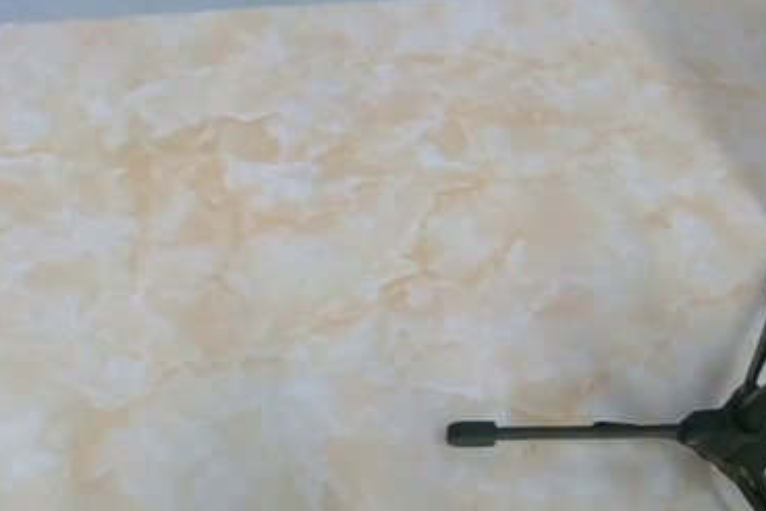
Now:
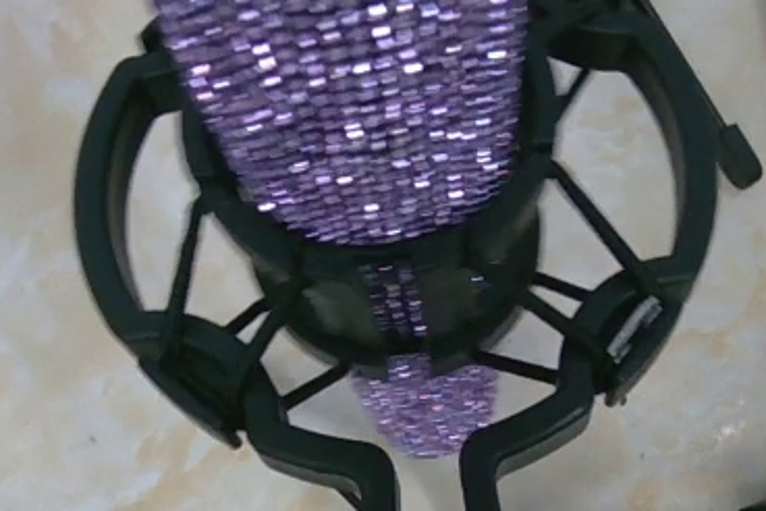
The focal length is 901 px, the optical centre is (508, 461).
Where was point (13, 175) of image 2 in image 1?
out of view
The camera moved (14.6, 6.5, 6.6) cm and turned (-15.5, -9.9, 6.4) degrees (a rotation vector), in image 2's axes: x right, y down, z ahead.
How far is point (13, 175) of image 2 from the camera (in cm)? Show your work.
In image 1: out of view, so can't triangulate
Depth ≈ 31.0 cm
